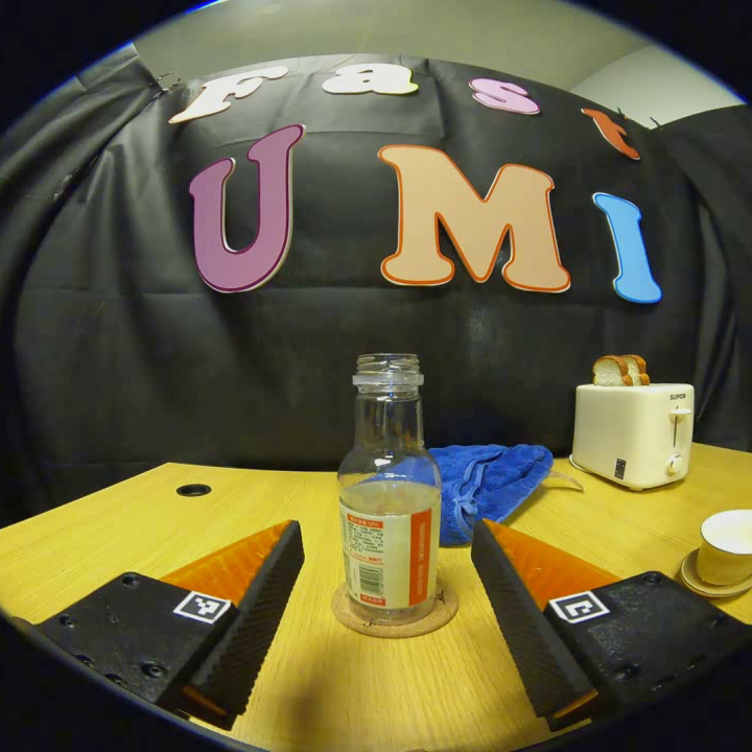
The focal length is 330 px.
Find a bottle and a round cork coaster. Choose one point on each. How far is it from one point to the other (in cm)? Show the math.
Bottle: at (386, 471), depth: about 16.1 cm
Round cork coaster: at (443, 612), depth: about 17.6 cm
Gap across the image: about 13.4 cm
Depth gap = 17.6 - 16.1 = 1.5 cm
Distance = sqrt(gap across the image^2 + depth gap^2) = sqrt(13.4^2 + 1.5^2) = 13.5 cm
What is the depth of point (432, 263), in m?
0.470
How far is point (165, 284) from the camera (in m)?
0.456
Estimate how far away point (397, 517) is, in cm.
15.6
